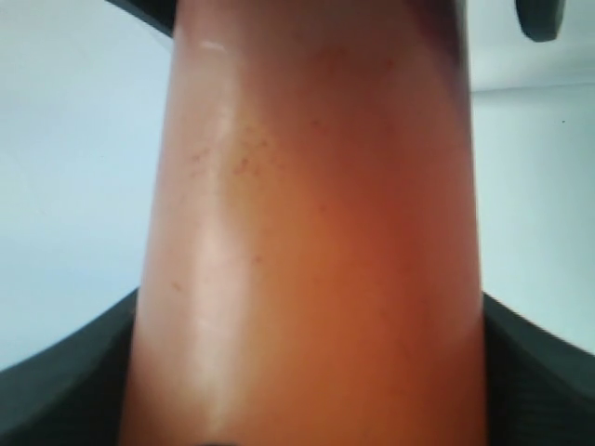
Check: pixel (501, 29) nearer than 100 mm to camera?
No.
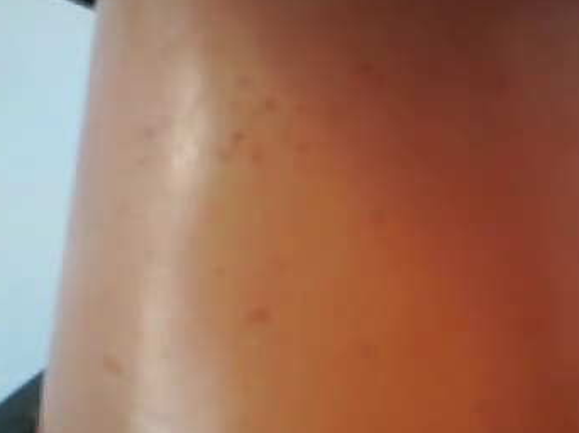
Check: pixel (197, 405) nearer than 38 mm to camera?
No.
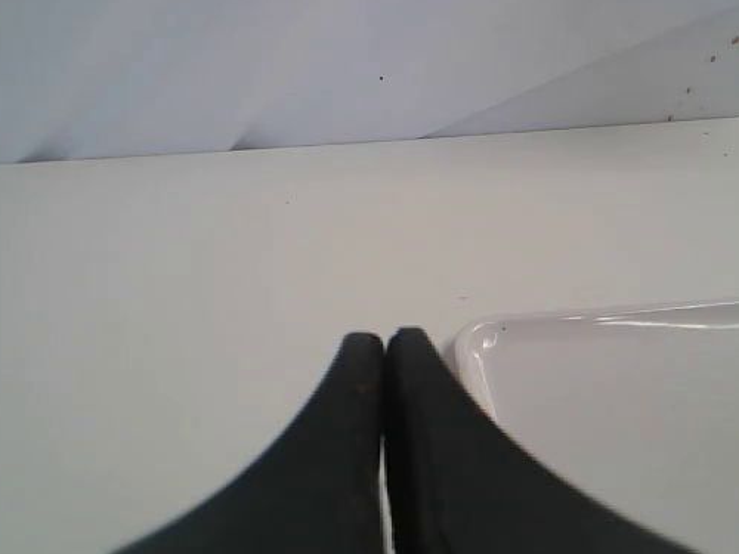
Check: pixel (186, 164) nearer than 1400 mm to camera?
Yes.
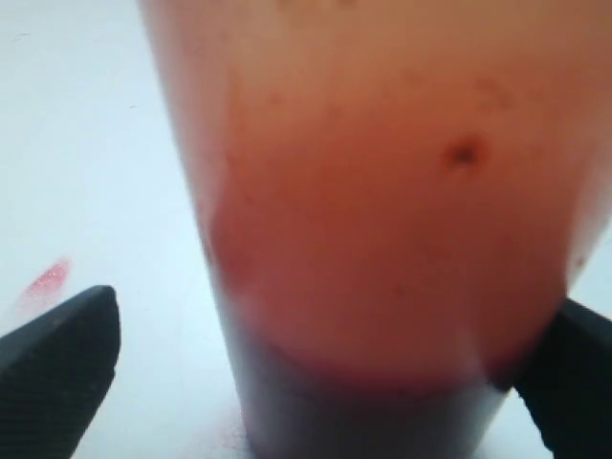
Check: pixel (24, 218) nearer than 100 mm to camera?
No.
